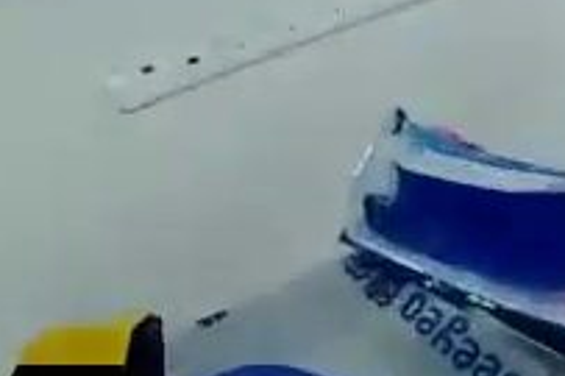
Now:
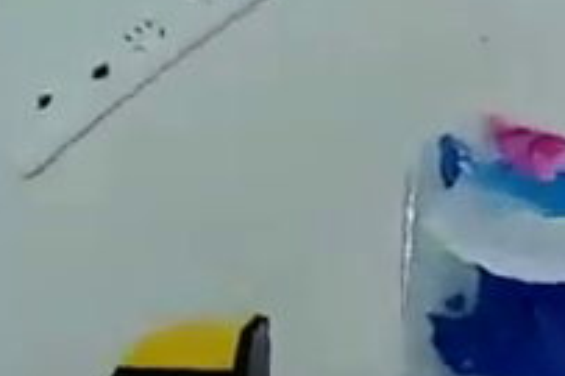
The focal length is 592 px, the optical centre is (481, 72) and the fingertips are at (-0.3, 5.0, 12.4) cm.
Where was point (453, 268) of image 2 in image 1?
[388, 169]
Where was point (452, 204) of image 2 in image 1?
[395, 140]
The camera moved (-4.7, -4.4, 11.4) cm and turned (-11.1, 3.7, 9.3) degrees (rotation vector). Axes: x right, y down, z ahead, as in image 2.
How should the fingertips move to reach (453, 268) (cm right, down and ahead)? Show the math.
Match in image 1: (388, 169)
Lens distortion: small
With the camera's turn undone = (388, 169) rotated by (11.1, -3.7, -9.3) degrees = (358, 71)
Shift in y = 71 - 268 = -197 px
Pixels from centre = 71 - 72 = -1 px
Depth = (focal length * move down - pixels from centre * move ahead) / shift = (592 * (-4.4) - (-1) * 11.4) / (-197) = (-2604.8 - (-11.4)) / (-197) = -2593.4 / (-197) = 13.2 cm
Right of the camera ≈ -0.6 cm
Down from the camera ≈ 4.5 cm
From the fingertips = (right, down, depth) - fingertips = (-0.6, 4.5, 13.2) - (-0.3, 5.0, 12.4) = (-0.3, -0.5, 0.8) cm
Would closing now pinch that exact spot? maybe
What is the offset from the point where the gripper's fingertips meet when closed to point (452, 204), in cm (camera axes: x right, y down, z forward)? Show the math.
Match in image 1: (395, 140)
Lens distortion: small
With the camera's turn undone = (395, 140) rotated by (11.1, -3.7, -9.3) degrees = (359, 42)
Shift in y = 42 - 204 = -162 px
Pixels from centre = 42 - 72 = -30 px
Depth = (focal length * move down - pixels from centre * move ahead) / shift = (592 * (-4.4) - (-30) * 11.4) / (-162) = (-2604.8 - (-342)) / (-162) = -2262.8 / (-162) = 14.0 cm
Right of the camera = (x - centre x) * depth / focal length = (452 - 481) * 14.0 / 592 = -0.7 cm
Down from the camera = (y - centre y) * depth / focal length = (204 - 72) * 14.0 / 592 = 3.1 cm
From the fingertips = (right, down, depth) - fingertips = (-0.7, 3.1, 14.0) - (-0.3, 5.0, 12.4) = (-0.4, -1.9, 1.6) cm
Would closing now pinch that exact spot? no
